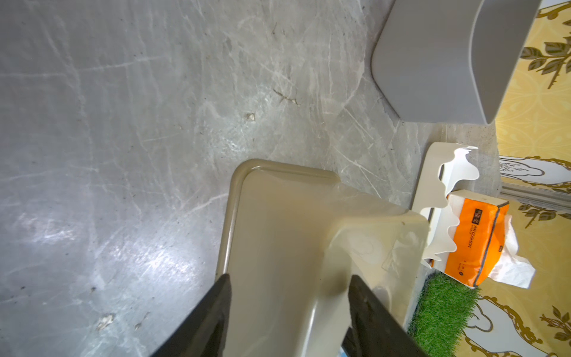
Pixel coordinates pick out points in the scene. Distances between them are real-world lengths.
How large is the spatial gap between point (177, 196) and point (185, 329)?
0.09m

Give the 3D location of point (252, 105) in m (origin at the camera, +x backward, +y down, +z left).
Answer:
(-0.155, -0.050, 0.026)

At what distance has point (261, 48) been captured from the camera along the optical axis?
15.1 centimetres

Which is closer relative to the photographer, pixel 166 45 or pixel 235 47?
pixel 166 45

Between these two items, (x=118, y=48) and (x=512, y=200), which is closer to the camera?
(x=118, y=48)

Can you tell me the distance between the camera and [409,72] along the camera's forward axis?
0.599ft

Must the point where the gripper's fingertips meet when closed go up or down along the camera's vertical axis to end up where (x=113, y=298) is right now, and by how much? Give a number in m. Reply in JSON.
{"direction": "down", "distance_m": 0.026}

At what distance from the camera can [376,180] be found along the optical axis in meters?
0.27

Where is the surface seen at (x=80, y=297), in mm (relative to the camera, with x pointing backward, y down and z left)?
(-121, 70, 125)

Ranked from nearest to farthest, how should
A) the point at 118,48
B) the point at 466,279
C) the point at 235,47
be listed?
the point at 118,48 < the point at 235,47 < the point at 466,279

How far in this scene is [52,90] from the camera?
0.325ft

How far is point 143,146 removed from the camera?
0.12m

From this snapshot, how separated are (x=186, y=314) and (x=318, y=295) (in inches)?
4.90

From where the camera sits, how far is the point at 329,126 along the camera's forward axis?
0.20m

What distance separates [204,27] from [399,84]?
18.0 cm

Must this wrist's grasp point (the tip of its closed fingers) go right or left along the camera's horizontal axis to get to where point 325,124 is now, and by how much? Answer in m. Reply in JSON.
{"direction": "right", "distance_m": 0.038}

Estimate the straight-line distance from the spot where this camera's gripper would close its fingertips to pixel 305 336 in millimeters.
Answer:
25

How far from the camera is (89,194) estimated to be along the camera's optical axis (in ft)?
0.37

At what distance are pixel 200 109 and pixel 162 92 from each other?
2.3cm

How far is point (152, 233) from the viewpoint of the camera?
135mm

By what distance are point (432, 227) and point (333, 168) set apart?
11.94 inches

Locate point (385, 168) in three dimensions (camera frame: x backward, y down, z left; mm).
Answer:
(-272, -7, -135)

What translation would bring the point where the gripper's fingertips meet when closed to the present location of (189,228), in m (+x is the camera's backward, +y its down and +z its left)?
(-0.052, -0.013, 0.072)

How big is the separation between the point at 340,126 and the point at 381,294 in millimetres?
144

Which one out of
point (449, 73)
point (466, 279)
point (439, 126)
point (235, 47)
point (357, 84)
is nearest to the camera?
point (235, 47)

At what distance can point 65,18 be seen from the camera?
9.7 centimetres

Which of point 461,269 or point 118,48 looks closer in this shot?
point 118,48
